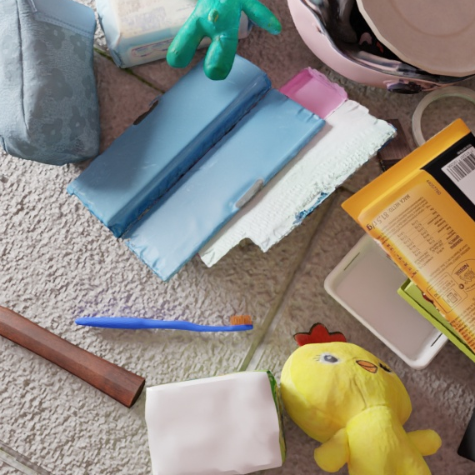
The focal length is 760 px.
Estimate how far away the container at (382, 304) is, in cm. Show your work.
Opposite edges: (342, 259), (441, 349)
Real size across the view ≈ 13.6 cm
Apparent size = √((441 - 342)² + (349 - 259)²) = 134 px
Distance = focal length · real size / apparent size = 760 · 13.6 / 134 = 77.1 cm
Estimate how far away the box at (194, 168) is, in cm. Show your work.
Opposite edges: (270, 80), (114, 235)
Real size across the view ≈ 22.6 cm
Apparent size = √((270 - 114)² + (235 - 80)²) = 220 px
Distance = focal length · real size / apparent size = 760 · 22.6 / 220 = 78.1 cm
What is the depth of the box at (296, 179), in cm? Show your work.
Opposite edges: (356, 101), (200, 259)
Real size across the view ≈ 22.6 cm
Apparent size = √((356 - 200)² + (259 - 101)²) = 222 px
Distance = focal length · real size / apparent size = 760 · 22.6 / 222 = 77.4 cm
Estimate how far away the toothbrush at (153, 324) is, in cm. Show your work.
Opposite edges: (75, 324), (252, 322)
Real size across the view ≈ 18.2 cm
Apparent size = √((252 - 75)² + (324 - 322)²) = 177 px
Distance = focal length · real size / apparent size = 760 · 18.2 / 177 = 78.1 cm
